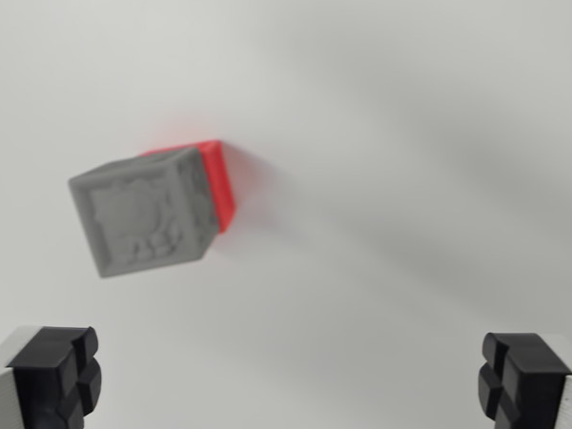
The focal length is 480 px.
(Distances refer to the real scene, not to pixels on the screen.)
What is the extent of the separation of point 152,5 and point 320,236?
19.3 cm

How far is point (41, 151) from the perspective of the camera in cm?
34.4

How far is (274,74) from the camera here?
0.327m

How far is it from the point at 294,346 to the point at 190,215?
0.582 ft

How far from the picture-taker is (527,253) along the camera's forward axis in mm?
354

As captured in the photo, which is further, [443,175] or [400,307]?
[400,307]

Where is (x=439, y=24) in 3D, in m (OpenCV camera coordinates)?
(0.100, -0.125, 0.316)

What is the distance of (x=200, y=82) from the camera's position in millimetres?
329

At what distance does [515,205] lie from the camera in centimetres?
34.5

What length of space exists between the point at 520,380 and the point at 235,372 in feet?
1.058

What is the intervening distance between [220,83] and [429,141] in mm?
149

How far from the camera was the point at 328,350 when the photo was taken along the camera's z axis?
379 mm

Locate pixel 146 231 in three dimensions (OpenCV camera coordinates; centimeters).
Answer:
(-7.1, 0.8, 24.7)

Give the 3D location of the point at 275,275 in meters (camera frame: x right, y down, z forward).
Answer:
(-0.008, 0.046, 0.364)

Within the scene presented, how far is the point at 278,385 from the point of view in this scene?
1.275ft

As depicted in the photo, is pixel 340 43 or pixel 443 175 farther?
pixel 443 175

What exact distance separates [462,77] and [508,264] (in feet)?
0.465

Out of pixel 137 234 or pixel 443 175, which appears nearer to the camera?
pixel 137 234

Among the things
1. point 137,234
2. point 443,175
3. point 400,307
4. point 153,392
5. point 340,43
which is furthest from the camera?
point 153,392

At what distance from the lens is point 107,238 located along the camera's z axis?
0.818 feet

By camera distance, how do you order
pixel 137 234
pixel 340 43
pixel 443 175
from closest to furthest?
pixel 137 234 → pixel 340 43 → pixel 443 175

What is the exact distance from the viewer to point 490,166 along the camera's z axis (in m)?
0.339

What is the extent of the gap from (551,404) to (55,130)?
34.0 centimetres
